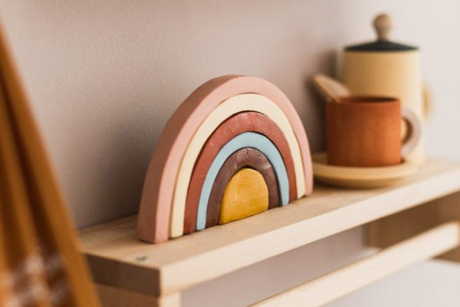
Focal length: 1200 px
In terms of distance to the camera, which is greater: the pink arch @ 183,136 or the jar lid?
the jar lid

In terms of distance to the camera, which is greater: the terracotta mug or the point at 3,111?
the terracotta mug

In terms of distance to the camera, which is greater: the point at 161,150 or the wooden saucer?
the wooden saucer

In terms of distance to the camera, which is greater: the point at 317,21 or the point at 231,211?
the point at 317,21

What's the depth to the clay rainbow decor?
approx. 82 cm

Calculate the distance from the wooden saucer @ 359,173 to the pink arch @ 183,136.
approx. 19 cm

dist the jar lid @ 382,38 to the terracotta mug @ 369,131?
approx. 12 cm

